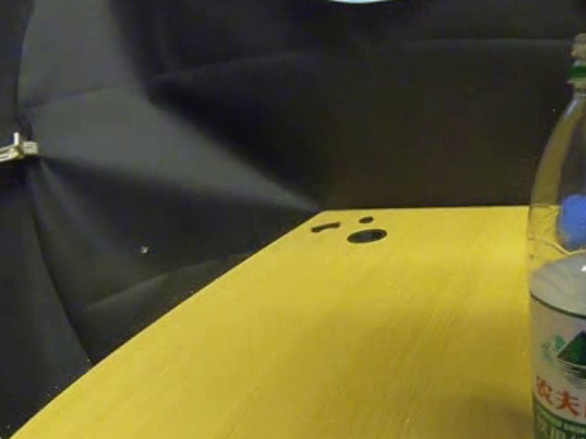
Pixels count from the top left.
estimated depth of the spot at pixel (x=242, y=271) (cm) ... 60.0
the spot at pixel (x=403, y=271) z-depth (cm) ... 48.3
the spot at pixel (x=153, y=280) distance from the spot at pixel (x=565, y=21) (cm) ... 74.1
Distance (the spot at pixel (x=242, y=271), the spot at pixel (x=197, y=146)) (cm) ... 26.5
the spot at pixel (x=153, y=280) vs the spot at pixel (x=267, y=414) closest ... spot at pixel (x=267, y=414)
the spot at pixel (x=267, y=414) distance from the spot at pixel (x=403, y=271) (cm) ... 24.2
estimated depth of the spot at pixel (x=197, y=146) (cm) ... 75.1
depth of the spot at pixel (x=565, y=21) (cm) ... 45.8
